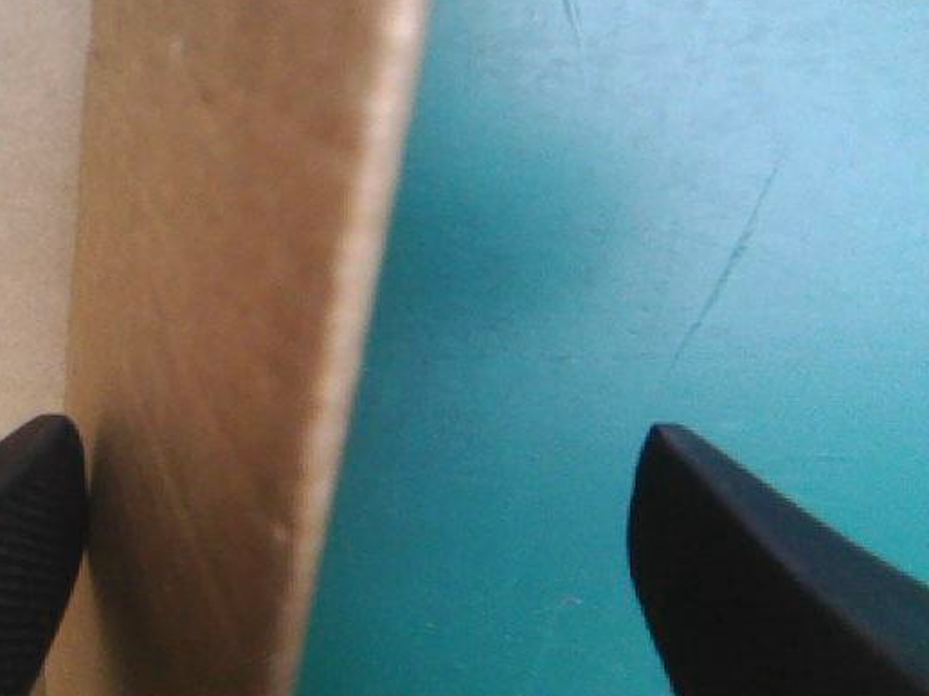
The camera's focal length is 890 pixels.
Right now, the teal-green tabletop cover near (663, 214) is 8 cm from the gripper tips.
